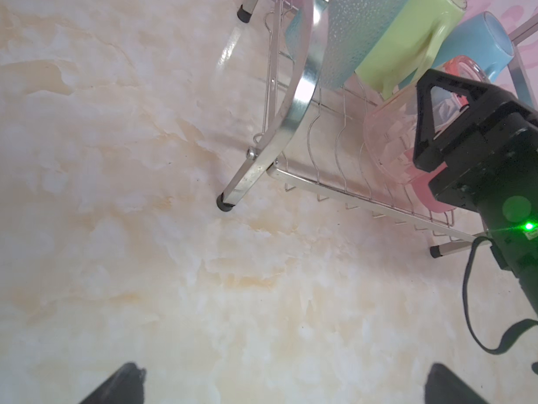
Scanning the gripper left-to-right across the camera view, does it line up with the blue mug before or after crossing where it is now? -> after
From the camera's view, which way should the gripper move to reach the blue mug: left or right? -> right
